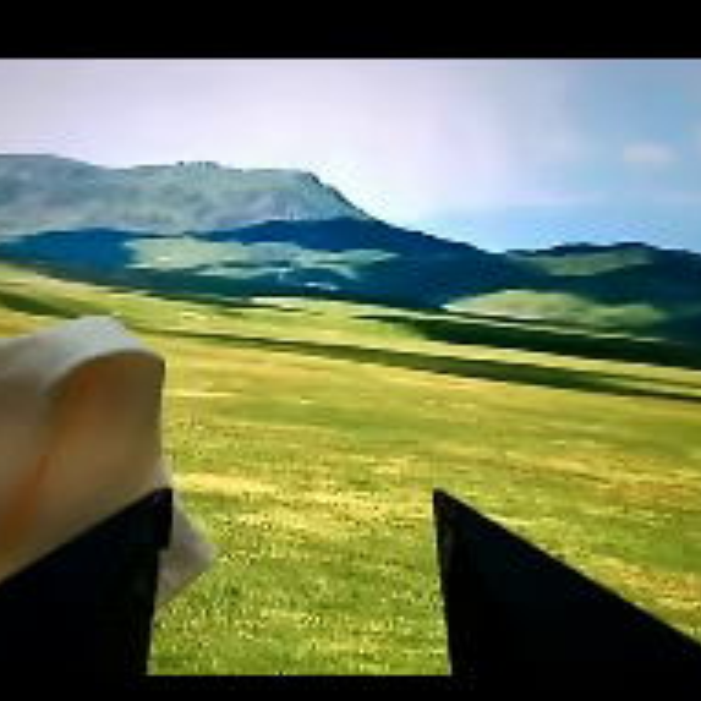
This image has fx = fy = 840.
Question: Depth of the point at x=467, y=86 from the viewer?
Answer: 0.505 m

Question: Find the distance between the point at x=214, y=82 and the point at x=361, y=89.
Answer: 0.085 m

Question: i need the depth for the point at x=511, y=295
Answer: 0.489 m

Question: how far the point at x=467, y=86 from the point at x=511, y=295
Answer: 0.124 m

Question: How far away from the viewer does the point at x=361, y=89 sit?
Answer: 0.503 m

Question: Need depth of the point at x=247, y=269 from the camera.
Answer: 0.485 m

